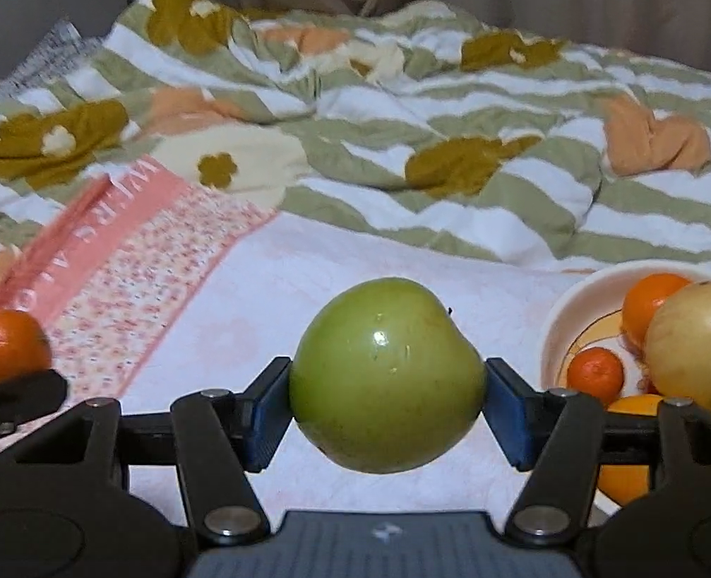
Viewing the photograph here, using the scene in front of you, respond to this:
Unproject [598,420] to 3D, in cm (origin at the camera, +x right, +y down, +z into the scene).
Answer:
(4.3, 2.4, 8.5)

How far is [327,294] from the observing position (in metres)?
0.39

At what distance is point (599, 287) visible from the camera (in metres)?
0.32

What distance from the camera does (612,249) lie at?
2.116 ft

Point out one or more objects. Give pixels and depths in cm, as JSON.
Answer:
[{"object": "green apple", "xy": [387, 374], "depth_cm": 11.2}, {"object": "rumpled green-striped floral quilt", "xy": [449, 127], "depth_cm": 87.3}, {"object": "yellow apple", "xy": [707, 343], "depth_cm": 21.6}, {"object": "cream fruit bowl", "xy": [562, 325], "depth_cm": 31.2}, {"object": "mandarin", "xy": [9, 346], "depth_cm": 17.4}]

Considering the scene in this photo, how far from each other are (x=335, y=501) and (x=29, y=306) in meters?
0.32

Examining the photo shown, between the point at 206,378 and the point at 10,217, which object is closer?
the point at 206,378

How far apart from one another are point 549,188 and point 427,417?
0.63 metres

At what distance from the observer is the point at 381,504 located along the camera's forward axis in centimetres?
27.5

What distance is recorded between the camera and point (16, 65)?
1149 mm

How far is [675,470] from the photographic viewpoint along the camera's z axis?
6.5 cm

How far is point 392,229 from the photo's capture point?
2.345ft

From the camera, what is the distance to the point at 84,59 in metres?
1.17

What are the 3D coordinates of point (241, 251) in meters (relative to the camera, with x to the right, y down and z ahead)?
(-0.094, -0.031, 0.431)

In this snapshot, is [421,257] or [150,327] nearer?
[150,327]

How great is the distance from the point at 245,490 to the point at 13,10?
1602mm

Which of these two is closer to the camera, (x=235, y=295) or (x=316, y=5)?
(x=235, y=295)

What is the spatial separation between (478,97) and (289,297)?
69.5cm
